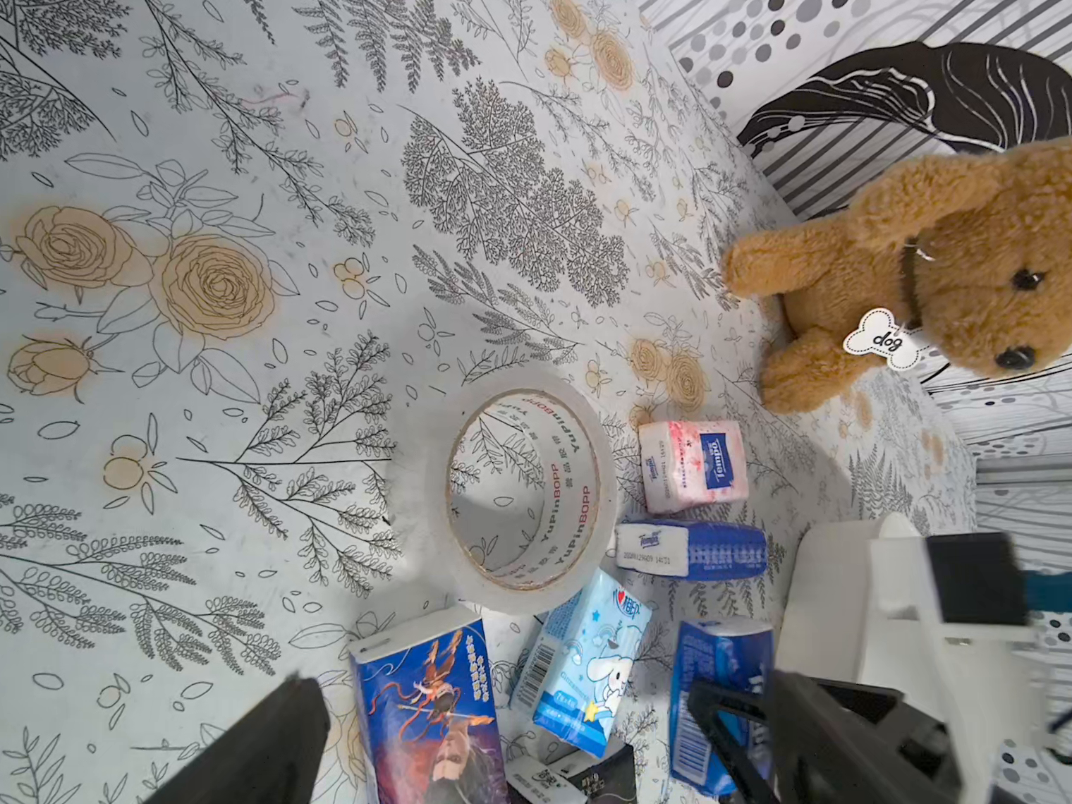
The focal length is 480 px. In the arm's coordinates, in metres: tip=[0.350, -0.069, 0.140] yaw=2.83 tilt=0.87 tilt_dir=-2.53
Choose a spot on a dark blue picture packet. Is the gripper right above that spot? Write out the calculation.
Dark blue picture packet: pixel (429, 717)
Going straight down, the gripper lands at: (353, 604)
Error right in the image ~ 0.022 m
Error up in the image ~ -0.037 m
Image right, in the arm's axes = (cos(yaw), sin(yaw)) = (cos(2.83), sin(2.83)) = (-0.952, 0.307)
Image up, in the arm's axes = (-sin(yaw), cos(yaw)) = (-0.307, -0.952)
Move = error right * image right + error up * image up = 0.022 * (-0.952, 0.307) + (-0.037) * (-0.307, -0.952) = (-0.010, 0.042) m
Goal = tip + move = (0.350, -0.069) + (-0.010, 0.042) = (0.340, -0.027) m
Length of the move = sqrt((-0.010)**2 + 0.042**2) = 0.043 m
Lined up (within 0.02 m)? 0.043 >= 0.02, so no
